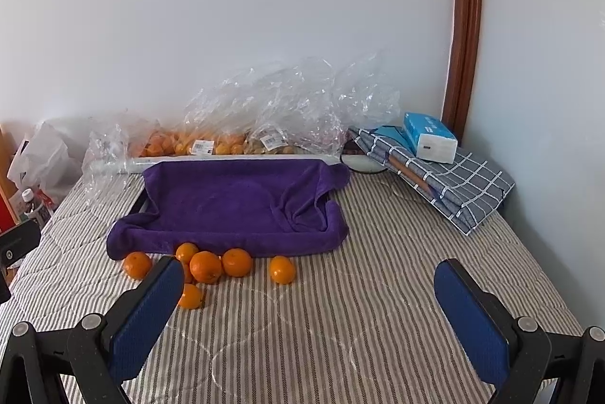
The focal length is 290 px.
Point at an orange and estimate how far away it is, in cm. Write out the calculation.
Location: (236, 262)
Opposite edges: (221, 262), (252, 262)
Size in the image = 252 - 221 = 31 px
Physical size ≈ 4.0 cm
Depth = focal length × physical size / size in the image = 290 × 4.0 / 31 = 37.4 cm
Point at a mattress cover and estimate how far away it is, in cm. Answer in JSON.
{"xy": [344, 366], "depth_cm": 26.2}
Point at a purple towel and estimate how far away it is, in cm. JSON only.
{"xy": [268, 208], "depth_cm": 47.9}
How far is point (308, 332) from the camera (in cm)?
30.0
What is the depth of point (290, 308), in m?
0.328
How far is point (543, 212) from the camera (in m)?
0.447
